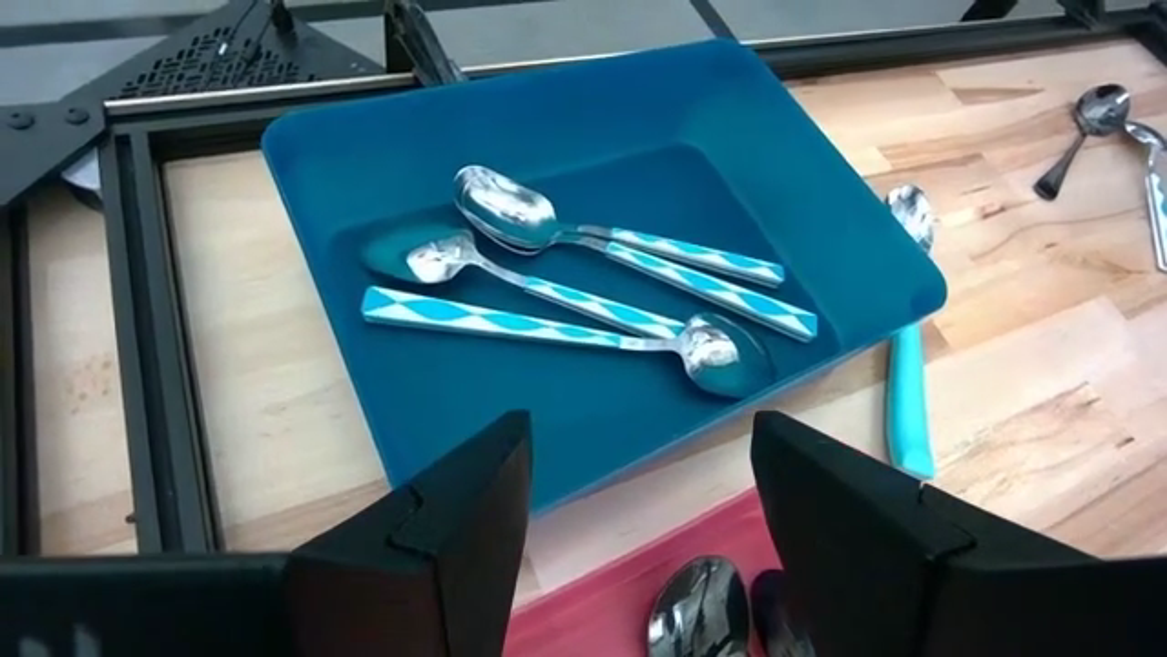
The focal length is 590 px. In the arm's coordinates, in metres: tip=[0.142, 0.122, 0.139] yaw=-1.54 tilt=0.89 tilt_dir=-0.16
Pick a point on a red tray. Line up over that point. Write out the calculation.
Red tray: at (586, 621)
Spot straight below the gripper: (534, 564)
Offset right in the picture ≈ 0.021 m
Offset up in the picture ≈ -0.021 m
Picture right, in the arm's axes = (cos(yaw), sin(yaw)) = (cos(-1.54), sin(-1.54)) = (0.031, -1.000)
Picture up, in the arm's axes = (-sin(yaw), cos(yaw)) = (1.000, 0.031)
Move = offset right × picture right + offset up × picture up = 0.021 × (0.031, -1.000) + (-0.021) × (1.000, 0.031) = (-0.020, -0.022) m
New position = tip + move = (0.142, 0.122) + (-0.020, -0.022) = (0.122, 0.100) m
Length of the move = √((-0.020)² + (-0.022)²) = 0.030 m
Lined up before moving (within 0.02 m)? 0.030 ≥ 0.02, so no
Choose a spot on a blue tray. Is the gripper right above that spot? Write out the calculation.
Blue tray: at (670, 146)
Spot straight below the gripper: (534, 564)
Offset right in the picture ≈ 0.074 m
Offset up in the picture ≈ 0.246 m
Picture right, in the arm's axes = (cos(yaw), sin(yaw)) = (cos(-1.54), sin(-1.54)) = (0.031, -1.000)
Picture up, in the arm's axes = (-sin(yaw), cos(yaw)) = (1.000, 0.031)
Move = offset right × picture right + offset up × picture up = 0.074 × (0.031, -1.000) + 0.246 × (1.000, 0.031) = (0.248, -0.066) m
New position = tip + move = (0.142, 0.122) + (0.248, -0.066) = (0.390, 0.056) m
Length of the move = √(0.248² + (-0.066)²) = 0.257 m
Lined up (within 0.02 m)? 0.257 ≥ 0.02, so no
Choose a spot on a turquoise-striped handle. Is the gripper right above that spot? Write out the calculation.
Turquoise-striped handle: at (792, 320)
Spot straight below the gripper: (534, 564)
Offset right in the picture ≈ 0.129 m
Offset up in the picture ≈ 0.122 m
Picture right, in the arm's axes = (cos(yaw), sin(yaw)) = (cos(-1.54), sin(-1.54)) = (0.031, -1.000)
Picture up, in the arm's axes = (-sin(yaw), cos(yaw)) = (1.000, 0.031)
Move = offset right × picture right + offset up × picture up = 0.129 × (0.031, -1.000) + 0.122 × (1.000, 0.031) = (0.126, -0.125) m
New position = tip + move = (0.142, 0.122) + (0.126, -0.125) = (0.268, -0.003) m
Length of the move = √(0.126² + (-0.125)²) = 0.177 m
Lined up (within 0.02 m)? 0.177 ≥ 0.02, so no
